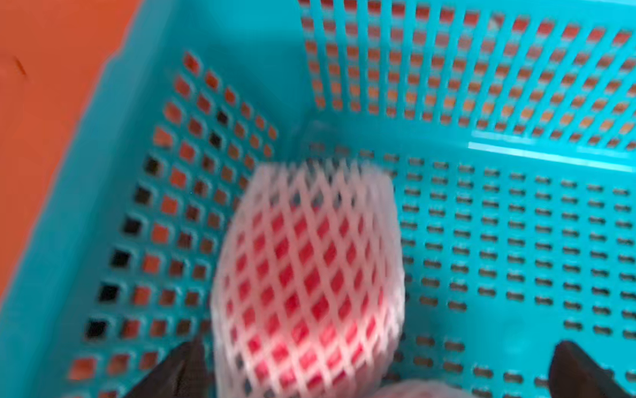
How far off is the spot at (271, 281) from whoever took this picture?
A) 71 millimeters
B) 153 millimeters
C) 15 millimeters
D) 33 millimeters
B
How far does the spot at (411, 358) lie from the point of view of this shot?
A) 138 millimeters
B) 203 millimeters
B
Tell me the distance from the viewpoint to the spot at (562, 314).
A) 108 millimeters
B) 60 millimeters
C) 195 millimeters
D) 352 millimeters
C
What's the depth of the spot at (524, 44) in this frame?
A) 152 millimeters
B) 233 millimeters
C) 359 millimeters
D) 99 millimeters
A
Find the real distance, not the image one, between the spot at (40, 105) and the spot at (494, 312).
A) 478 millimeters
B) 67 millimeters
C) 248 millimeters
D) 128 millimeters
C
